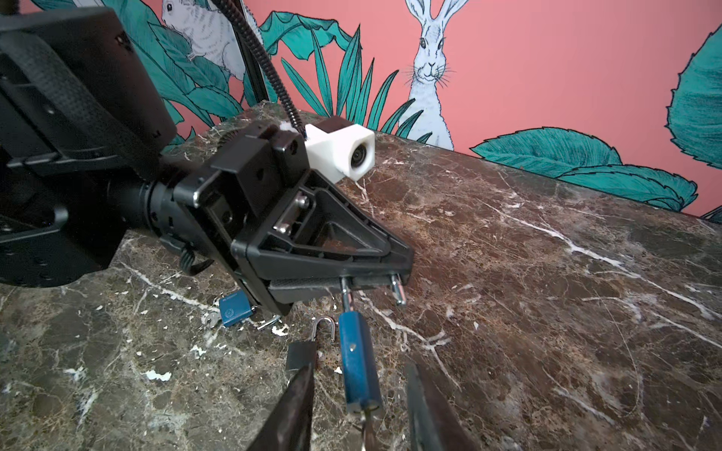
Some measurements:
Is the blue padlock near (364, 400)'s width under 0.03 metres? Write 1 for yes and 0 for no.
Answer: 1
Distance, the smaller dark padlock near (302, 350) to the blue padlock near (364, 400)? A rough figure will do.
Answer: 0.20 metres
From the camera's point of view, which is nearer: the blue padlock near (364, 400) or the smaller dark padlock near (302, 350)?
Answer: the blue padlock
